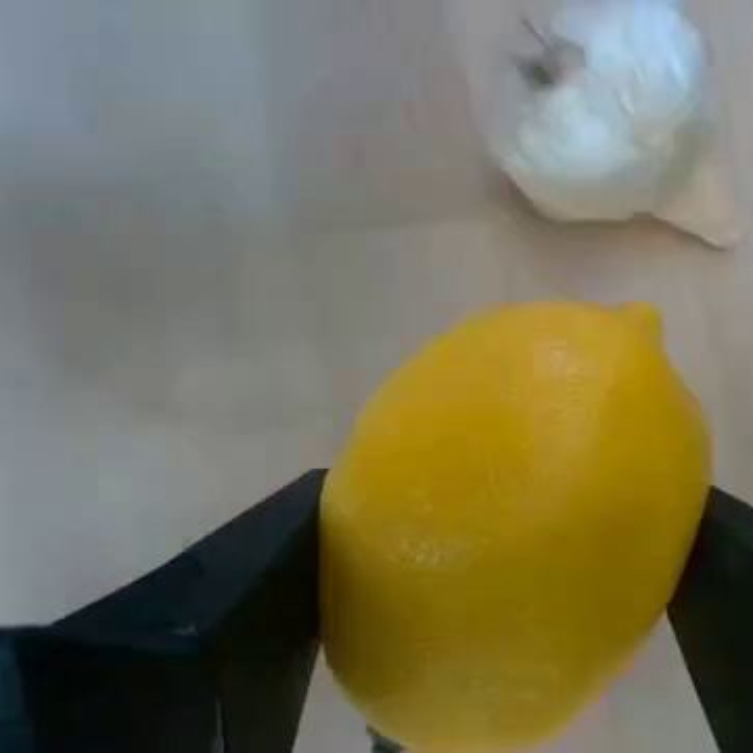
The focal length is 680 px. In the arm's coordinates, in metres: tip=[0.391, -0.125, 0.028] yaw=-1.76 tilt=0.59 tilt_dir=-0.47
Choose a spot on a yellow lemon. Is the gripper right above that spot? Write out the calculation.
Yellow lemon: at (507, 526)
Spot straight below the gripper: (501, 501)
Offset right in the picture ≈ -0.008 m
Offset up in the picture ≈ -0.005 m
Picture right, in the arm's axes = (cos(yaw), sin(yaw)) = (cos(-1.76), sin(-1.76)) = (-0.188, -0.982)
Picture up, in the arm's axes = (-sin(yaw), cos(yaw)) = (0.982, -0.188)
Move = offset right · picture right + offset up · picture up = -0.008 · (-0.188, -0.982) + (-0.005) · (0.982, -0.188) = (-0.003, 0.009) m
Target = tip + move = (0.391, -0.125) + (-0.003, 0.009) = (0.388, -0.116) m
Distance to move = √((-0.003)² + 0.009²) = 0.009 m
Lined up (within 0.02 m)? 0.009 < 0.02, so yes
